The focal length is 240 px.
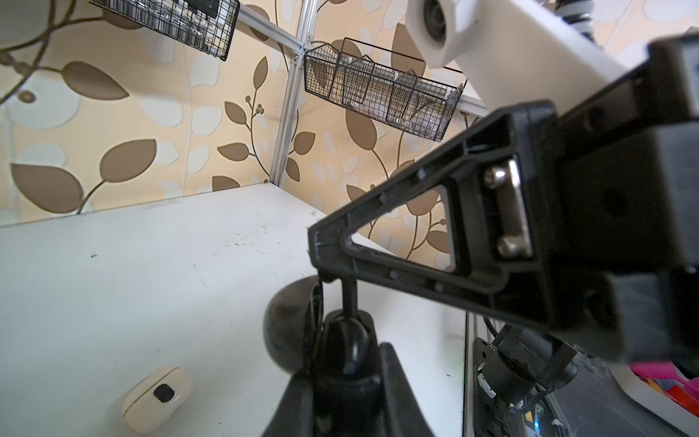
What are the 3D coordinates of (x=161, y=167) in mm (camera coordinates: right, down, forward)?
(-431, -109, 560)

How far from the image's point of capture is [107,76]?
0.423m

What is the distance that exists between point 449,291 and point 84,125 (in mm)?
625

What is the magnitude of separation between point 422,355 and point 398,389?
16.24 inches

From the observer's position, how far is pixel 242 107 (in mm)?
680

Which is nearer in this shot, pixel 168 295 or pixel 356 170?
pixel 168 295

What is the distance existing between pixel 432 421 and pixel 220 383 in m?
0.281

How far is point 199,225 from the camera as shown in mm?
528

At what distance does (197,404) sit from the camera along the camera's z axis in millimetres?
265

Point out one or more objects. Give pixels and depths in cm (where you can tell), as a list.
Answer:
- black earbud [348,335]
- closed cream-white case [157,393]: 24.2 cm
- black charging case [340,381]: 6.5 cm

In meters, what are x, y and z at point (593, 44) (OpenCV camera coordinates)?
(0.079, -0.053, 0.079)

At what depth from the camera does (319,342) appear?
75 mm

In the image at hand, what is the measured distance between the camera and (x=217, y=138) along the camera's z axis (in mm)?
653

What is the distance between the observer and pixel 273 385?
0.306 m

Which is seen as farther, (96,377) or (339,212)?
(96,377)

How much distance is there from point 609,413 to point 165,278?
810mm

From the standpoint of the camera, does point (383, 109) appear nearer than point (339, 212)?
No

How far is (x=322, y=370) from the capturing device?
0.068m
